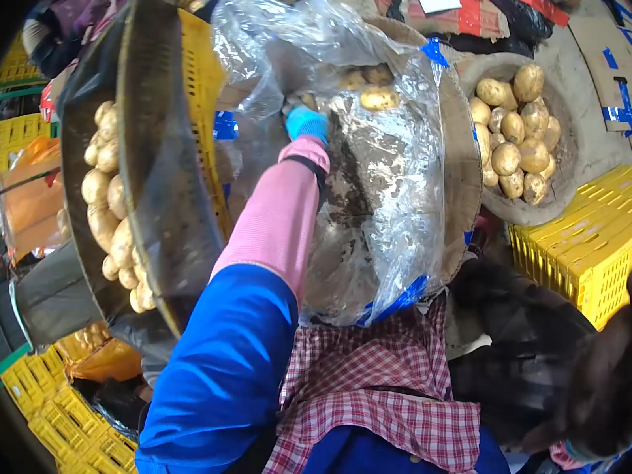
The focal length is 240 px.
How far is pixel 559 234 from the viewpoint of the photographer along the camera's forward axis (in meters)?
0.296

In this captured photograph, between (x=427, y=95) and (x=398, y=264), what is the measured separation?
0.858ft

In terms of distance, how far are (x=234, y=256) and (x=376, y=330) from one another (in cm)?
36.9

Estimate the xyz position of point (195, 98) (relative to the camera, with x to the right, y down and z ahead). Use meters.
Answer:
(-0.214, -0.234, 0.332)

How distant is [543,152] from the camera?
303 mm

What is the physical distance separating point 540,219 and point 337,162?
19.44 inches

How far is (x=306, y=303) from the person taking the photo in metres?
0.389

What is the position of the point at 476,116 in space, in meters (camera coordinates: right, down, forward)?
(0.321, -0.242, 0.368)

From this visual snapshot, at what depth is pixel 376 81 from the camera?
1.355ft

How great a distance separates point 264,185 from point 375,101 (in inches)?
12.19

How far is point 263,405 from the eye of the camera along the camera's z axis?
144 millimetres

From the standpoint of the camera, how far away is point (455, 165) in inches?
13.14

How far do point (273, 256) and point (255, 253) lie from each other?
0.059 ft

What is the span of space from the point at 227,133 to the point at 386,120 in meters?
0.328

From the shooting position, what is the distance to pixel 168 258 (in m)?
0.256

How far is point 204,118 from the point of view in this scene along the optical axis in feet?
1.154

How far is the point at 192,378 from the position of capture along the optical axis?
0.136 meters

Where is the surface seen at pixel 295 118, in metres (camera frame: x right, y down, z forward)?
(-0.046, -0.241, 0.456)
